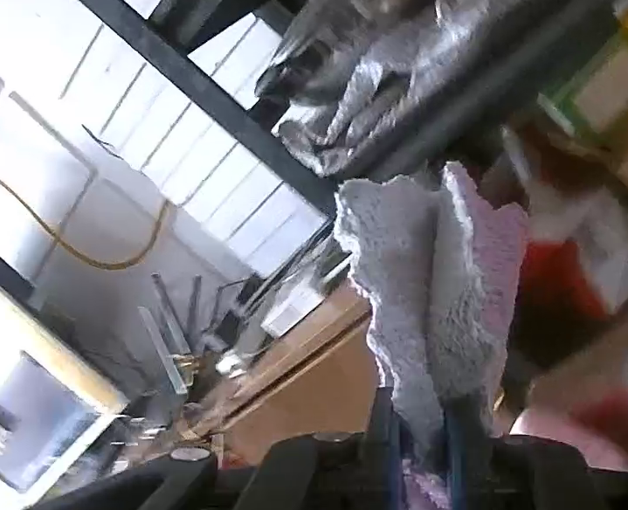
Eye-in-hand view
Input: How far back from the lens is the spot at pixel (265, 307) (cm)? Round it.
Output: 96 cm.
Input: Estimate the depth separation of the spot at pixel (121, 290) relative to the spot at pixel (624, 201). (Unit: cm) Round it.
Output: 61 cm.
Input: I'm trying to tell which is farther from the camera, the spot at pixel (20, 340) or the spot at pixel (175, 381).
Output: The spot at pixel (20, 340).
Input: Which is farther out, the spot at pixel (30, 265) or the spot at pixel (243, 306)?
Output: The spot at pixel (30, 265).
